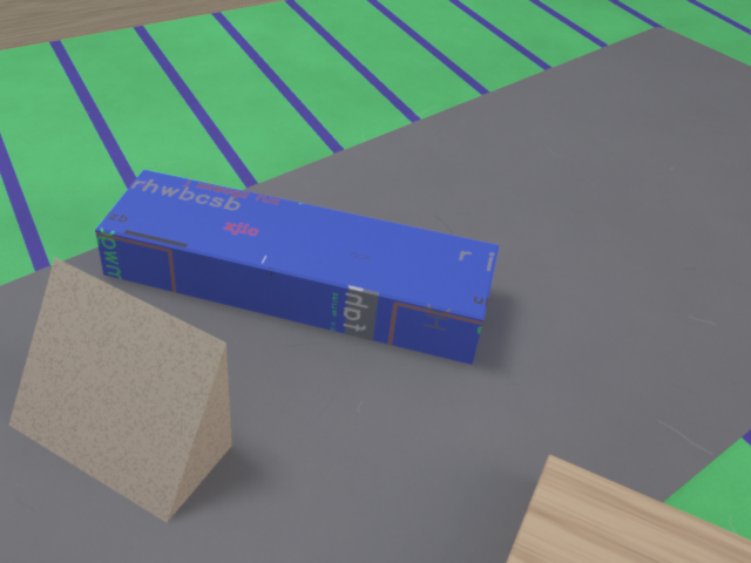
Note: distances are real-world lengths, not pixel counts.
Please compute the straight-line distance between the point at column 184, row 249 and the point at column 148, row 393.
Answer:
3 in
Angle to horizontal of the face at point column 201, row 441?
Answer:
90 degrees
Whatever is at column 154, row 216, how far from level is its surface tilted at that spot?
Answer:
0 degrees
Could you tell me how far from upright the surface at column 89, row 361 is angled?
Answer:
34 degrees
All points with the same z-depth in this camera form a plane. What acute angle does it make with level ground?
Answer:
48 degrees
